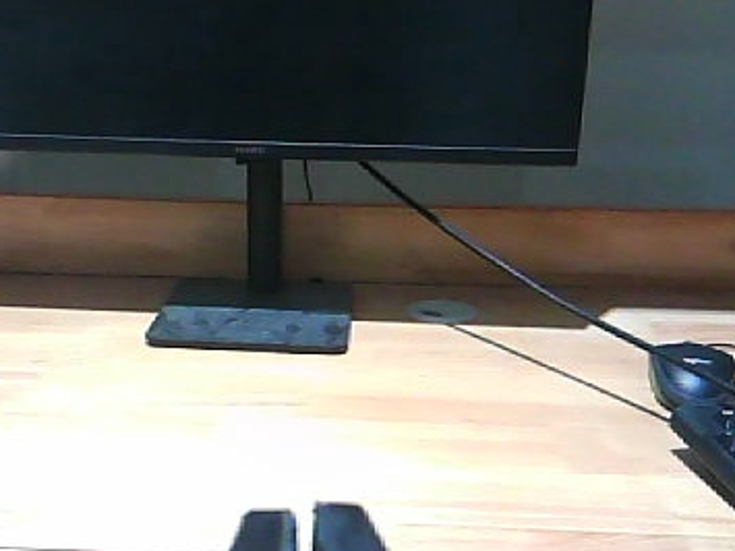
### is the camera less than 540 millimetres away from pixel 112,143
No.

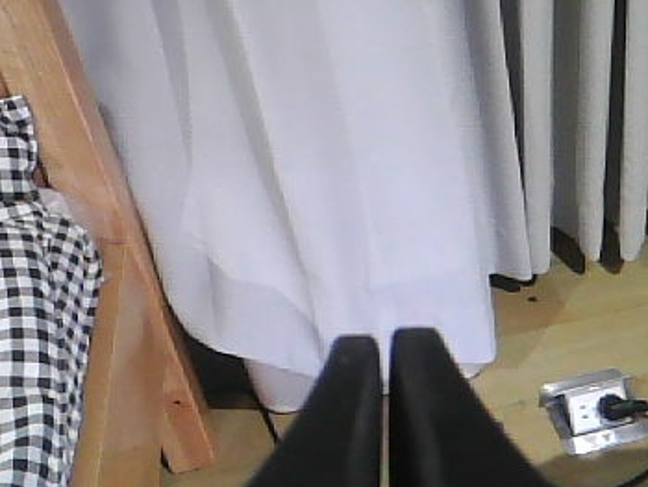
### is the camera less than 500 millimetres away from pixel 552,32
No.

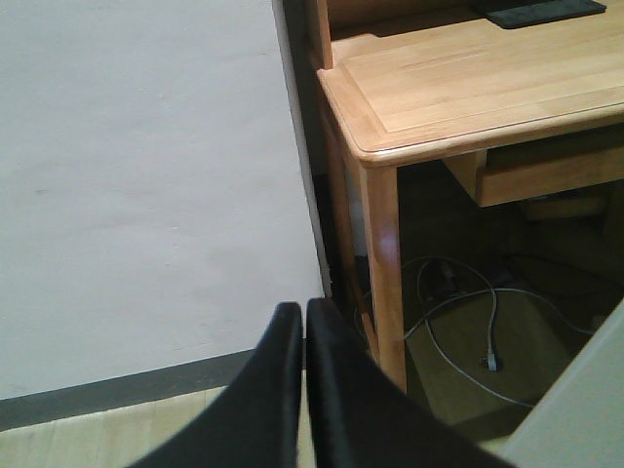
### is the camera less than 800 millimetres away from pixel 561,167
Yes.

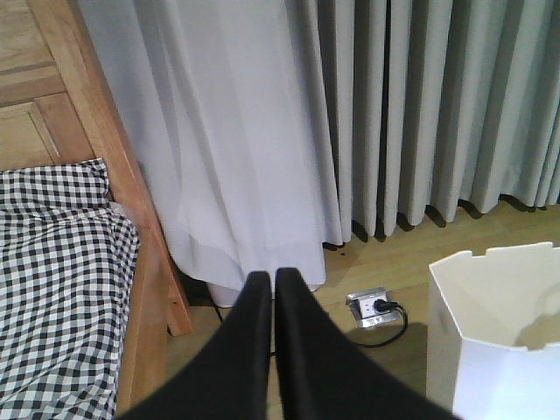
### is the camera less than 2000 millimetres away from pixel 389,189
Yes.

